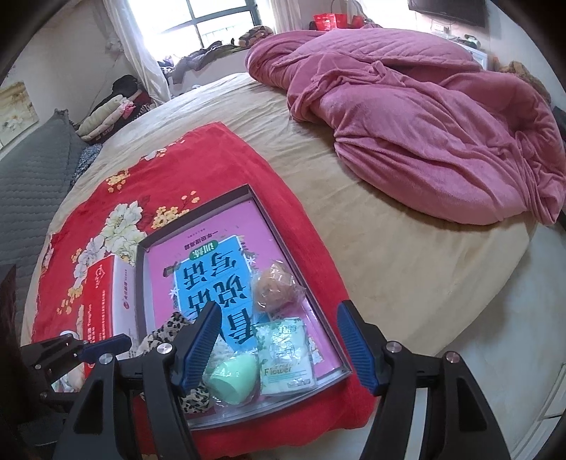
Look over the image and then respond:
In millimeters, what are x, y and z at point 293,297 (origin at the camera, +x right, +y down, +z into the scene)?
(13, 52, 221)

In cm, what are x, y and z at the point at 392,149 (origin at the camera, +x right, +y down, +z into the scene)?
(16.6, -14.5, 26.8)

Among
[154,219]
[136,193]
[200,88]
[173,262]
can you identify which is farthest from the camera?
[200,88]

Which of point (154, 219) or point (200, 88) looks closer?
point (154, 219)

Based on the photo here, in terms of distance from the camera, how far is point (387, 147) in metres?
0.272

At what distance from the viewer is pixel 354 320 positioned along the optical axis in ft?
0.313

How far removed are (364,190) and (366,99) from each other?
15.7 cm

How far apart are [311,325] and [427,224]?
227 millimetres

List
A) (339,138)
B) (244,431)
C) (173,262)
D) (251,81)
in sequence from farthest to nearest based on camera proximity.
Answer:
(251,81) → (339,138) → (173,262) → (244,431)

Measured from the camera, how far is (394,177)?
0.273 m

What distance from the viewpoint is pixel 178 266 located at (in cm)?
31.0

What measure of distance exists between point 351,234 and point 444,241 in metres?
0.147

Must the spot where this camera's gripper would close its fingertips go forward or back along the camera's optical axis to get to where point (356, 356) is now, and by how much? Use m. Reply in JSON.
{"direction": "back", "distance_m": 0.046}

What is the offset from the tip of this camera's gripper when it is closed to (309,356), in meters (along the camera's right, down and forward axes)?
(0.027, 0.069, 0.061)

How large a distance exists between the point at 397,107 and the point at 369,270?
25.5 cm

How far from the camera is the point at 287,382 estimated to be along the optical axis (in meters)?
0.173

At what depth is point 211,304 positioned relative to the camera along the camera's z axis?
0.111 meters

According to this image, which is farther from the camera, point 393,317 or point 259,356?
point 393,317

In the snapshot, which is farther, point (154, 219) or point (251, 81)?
point (251, 81)

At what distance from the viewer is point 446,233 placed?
258 millimetres

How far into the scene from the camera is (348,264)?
265 millimetres

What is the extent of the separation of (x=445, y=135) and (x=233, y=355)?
44.0cm

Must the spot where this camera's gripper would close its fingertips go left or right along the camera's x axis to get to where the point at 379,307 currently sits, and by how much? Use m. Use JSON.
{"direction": "right", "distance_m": 0.114}

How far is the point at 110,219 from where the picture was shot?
1.467ft

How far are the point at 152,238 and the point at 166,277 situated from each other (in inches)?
3.24

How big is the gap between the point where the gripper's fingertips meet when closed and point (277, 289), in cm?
8.8

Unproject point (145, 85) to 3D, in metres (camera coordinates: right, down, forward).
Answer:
(-1.460, -1.753, 1.499)
